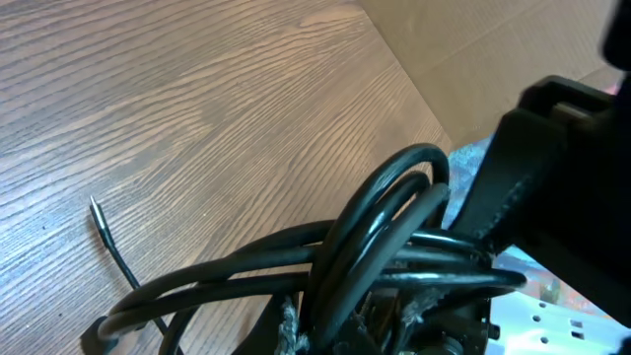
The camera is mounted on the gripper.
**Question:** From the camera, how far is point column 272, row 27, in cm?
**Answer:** 51.3 centimetres or so.

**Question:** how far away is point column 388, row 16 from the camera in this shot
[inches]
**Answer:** Looks like 28.4 inches.

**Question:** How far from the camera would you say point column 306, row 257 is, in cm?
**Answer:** Approximately 9.1 centimetres.

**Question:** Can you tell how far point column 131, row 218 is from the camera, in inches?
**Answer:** 11.7 inches from the camera.

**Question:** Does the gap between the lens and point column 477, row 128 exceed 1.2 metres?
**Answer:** No.

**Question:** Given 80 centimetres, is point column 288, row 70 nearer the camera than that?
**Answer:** Yes.

